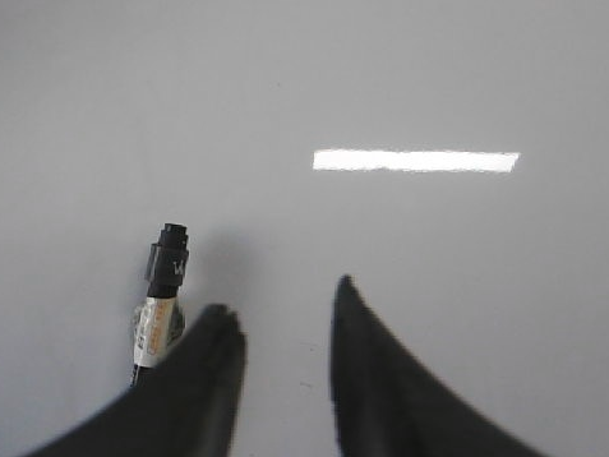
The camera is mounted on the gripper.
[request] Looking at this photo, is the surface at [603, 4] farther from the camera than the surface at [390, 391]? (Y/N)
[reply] Y
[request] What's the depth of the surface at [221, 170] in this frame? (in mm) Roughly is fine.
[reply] 376
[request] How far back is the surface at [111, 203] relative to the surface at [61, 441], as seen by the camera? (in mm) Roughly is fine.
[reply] 299
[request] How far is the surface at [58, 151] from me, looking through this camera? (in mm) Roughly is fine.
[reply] 369
